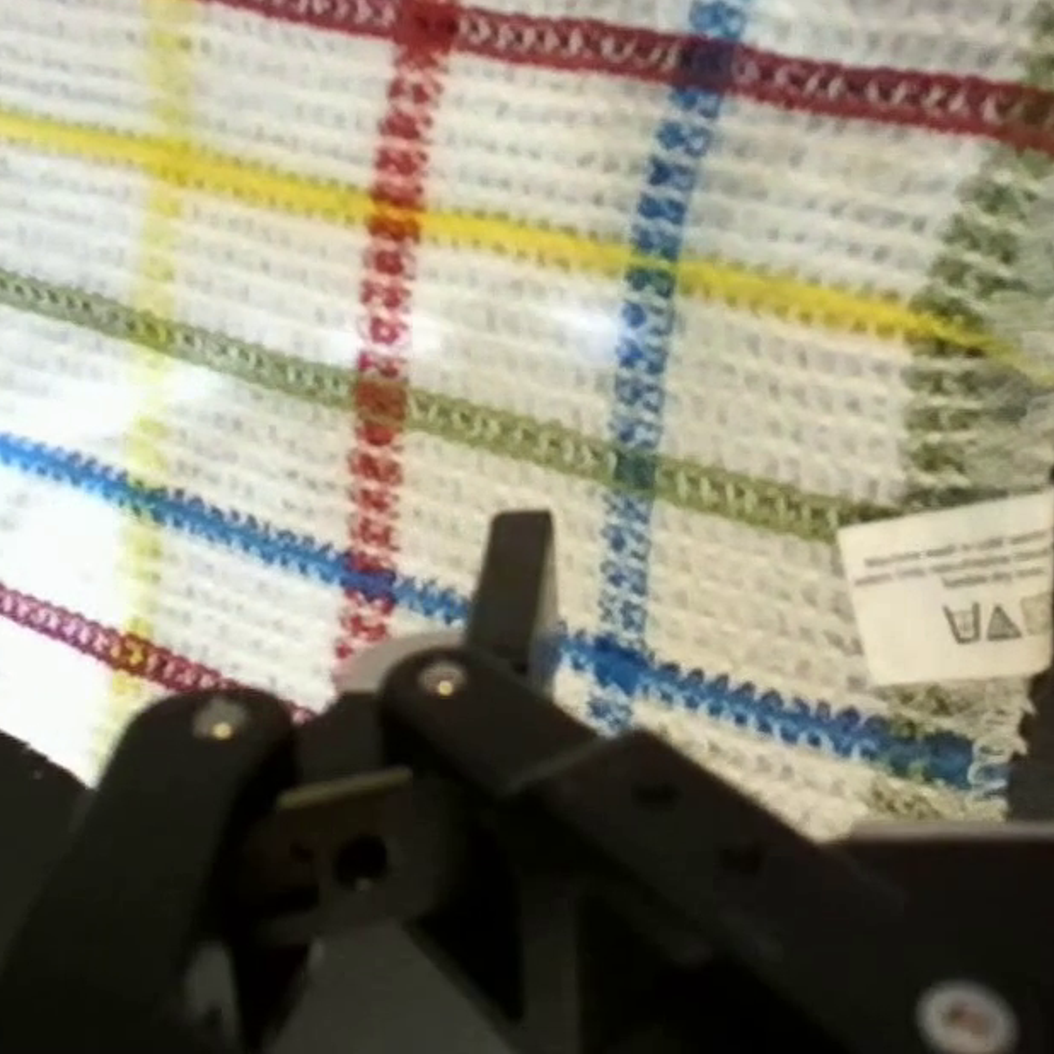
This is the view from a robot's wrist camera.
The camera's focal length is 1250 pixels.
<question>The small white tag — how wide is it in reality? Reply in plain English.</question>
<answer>The width of the small white tag is 0.026 metres.</answer>
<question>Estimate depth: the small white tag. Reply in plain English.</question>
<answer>Measured from the camera, the small white tag is 0.162 metres away.</answer>
